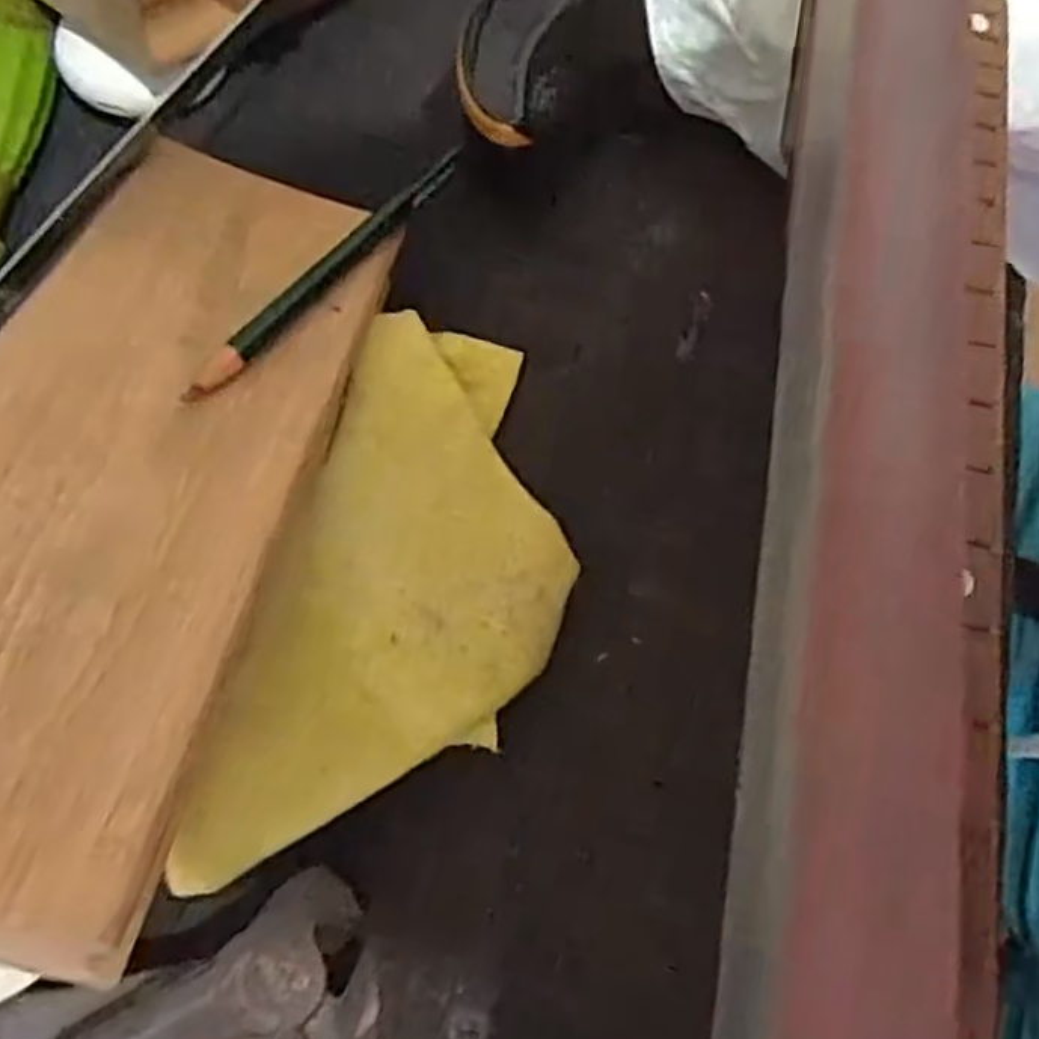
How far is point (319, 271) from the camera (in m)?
0.271
